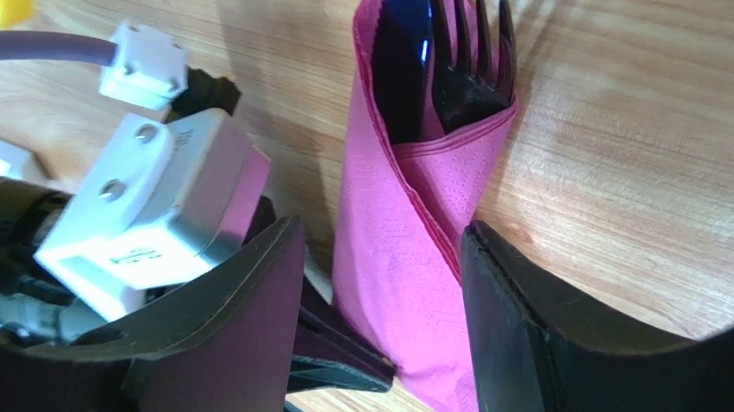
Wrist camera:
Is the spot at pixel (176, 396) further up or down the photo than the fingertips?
In the photo, the spot at pixel (176, 396) appears further down.
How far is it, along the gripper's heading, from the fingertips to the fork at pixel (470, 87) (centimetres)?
Looks like 3.3 centimetres.
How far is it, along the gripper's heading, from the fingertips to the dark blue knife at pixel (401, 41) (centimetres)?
Looks like 4.6 centimetres.
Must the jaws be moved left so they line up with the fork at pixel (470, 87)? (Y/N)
N
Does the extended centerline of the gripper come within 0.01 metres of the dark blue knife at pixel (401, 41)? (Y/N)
N
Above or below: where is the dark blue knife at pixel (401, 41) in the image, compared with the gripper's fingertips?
In the image, the dark blue knife at pixel (401, 41) is above the gripper's fingertips.
